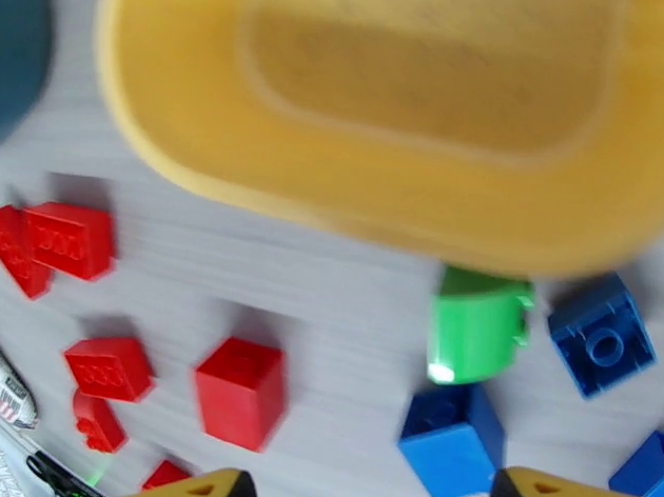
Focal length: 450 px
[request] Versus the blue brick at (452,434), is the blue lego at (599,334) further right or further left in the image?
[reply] Right
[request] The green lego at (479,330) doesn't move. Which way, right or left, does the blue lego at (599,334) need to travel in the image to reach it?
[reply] Left
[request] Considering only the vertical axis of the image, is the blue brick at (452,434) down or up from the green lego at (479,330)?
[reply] Down
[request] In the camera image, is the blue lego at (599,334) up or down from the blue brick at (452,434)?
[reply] Up
